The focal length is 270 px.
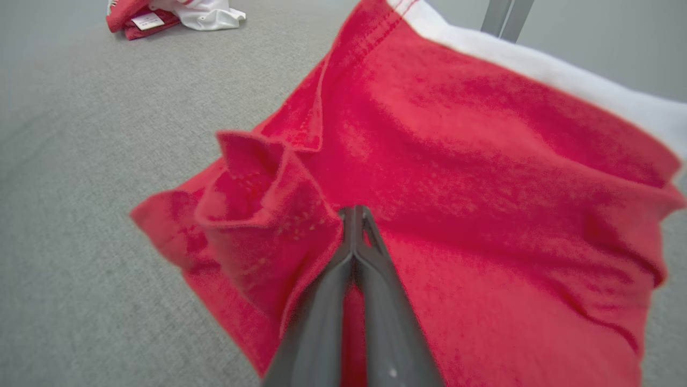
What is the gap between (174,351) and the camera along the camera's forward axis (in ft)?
0.35

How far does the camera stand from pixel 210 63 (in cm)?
25.4

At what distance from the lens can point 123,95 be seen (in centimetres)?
22.8

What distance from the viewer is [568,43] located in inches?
17.76

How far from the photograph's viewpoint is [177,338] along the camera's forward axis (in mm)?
110

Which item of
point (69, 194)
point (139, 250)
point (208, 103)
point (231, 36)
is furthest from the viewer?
point (231, 36)

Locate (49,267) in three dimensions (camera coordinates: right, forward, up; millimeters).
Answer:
(-159, 135, -40)

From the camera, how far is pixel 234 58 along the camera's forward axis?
258 millimetres

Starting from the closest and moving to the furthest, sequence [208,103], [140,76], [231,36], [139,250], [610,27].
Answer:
[139,250]
[208,103]
[140,76]
[231,36]
[610,27]

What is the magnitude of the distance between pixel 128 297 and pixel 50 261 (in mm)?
63

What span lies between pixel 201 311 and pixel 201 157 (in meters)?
0.10

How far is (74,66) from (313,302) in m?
0.40

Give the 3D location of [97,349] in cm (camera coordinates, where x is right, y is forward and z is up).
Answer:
(-10.8, 11.1, -6.9)

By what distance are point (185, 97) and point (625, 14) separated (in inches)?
24.43

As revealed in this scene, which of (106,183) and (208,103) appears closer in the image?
(106,183)

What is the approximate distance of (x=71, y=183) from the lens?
17.0 cm

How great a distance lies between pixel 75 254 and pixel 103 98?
164 mm

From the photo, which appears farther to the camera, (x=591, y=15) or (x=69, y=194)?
(x=591, y=15)

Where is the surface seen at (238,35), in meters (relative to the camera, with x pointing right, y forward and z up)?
(-0.118, 0.296, 0.177)

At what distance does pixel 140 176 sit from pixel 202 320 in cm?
10.8

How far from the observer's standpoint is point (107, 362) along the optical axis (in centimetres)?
10.7

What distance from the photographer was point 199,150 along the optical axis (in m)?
0.18

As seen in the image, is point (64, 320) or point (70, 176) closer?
point (64, 320)
